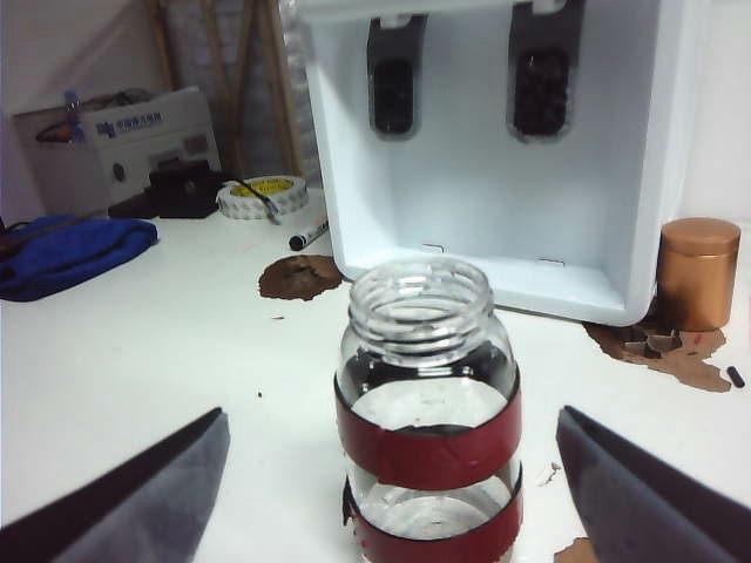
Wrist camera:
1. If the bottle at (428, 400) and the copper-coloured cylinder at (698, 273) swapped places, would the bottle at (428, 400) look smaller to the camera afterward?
yes
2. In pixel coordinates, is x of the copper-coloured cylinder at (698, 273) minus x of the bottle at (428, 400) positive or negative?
positive
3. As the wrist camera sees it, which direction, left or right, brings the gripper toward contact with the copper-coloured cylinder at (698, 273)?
right
